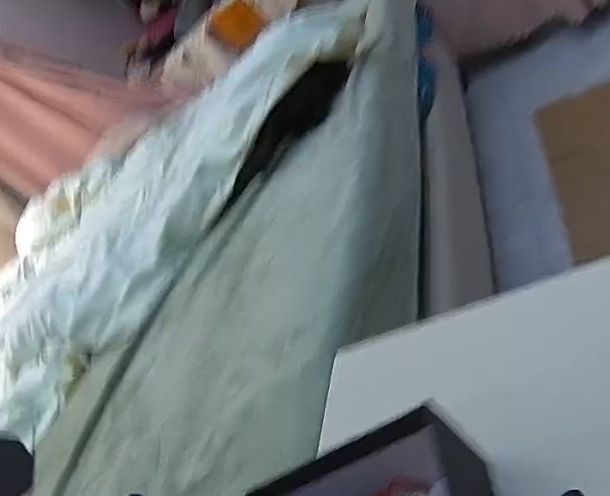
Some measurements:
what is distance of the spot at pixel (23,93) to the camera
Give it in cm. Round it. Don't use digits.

One hundred ninety centimetres

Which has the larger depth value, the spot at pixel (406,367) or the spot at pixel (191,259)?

The spot at pixel (191,259)

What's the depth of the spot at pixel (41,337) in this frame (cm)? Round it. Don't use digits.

Eighty-four centimetres

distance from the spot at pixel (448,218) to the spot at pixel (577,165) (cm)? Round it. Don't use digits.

Forty-eight centimetres

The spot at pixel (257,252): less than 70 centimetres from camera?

Yep

